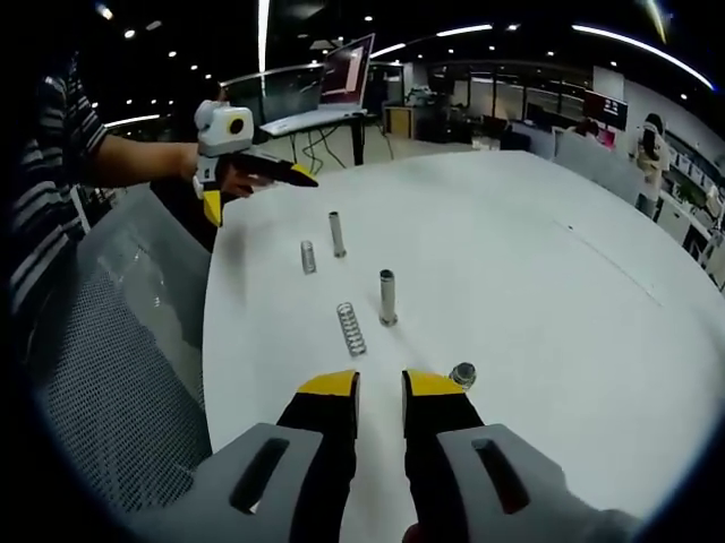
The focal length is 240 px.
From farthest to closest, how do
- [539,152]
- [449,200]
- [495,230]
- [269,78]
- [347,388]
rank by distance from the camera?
[269,78], [539,152], [449,200], [495,230], [347,388]

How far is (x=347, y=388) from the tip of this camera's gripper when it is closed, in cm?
4.1

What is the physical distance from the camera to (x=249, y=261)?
308mm

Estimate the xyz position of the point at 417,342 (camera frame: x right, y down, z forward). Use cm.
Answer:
(4.0, 6.4, 19.8)

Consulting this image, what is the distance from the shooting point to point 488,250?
294mm

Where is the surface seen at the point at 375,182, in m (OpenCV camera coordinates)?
(0.009, -0.189, 0.508)

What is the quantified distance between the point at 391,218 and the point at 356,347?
0.231m

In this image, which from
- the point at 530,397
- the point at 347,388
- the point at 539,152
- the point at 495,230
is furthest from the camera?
the point at 539,152

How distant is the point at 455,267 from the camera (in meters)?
0.272

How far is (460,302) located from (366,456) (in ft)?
0.551

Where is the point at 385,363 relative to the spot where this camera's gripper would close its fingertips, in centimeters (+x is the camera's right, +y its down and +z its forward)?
(0.8, 1.7, 5.9)

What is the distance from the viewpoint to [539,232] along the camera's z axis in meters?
0.325

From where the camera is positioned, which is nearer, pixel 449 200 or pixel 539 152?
pixel 449 200

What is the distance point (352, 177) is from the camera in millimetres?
547

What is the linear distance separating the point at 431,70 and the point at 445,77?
41.9cm

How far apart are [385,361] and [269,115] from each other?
5929mm

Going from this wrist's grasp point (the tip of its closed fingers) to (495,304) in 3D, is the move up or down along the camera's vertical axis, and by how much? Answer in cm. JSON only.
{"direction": "up", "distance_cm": 2.4}

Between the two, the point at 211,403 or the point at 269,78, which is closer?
the point at 211,403

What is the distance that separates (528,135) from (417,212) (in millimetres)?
4520

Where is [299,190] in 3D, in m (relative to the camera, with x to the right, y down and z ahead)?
(-0.163, -0.176, 0.510)

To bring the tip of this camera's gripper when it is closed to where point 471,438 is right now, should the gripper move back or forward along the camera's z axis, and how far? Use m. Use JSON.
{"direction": "back", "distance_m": 0.071}

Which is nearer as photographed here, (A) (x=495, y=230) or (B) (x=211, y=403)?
(B) (x=211, y=403)

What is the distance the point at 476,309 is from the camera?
0.220 metres

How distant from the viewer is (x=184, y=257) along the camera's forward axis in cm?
27.9

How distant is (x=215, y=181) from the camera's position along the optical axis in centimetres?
22.7

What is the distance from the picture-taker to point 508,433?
5.1cm

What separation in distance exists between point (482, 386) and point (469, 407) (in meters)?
0.109
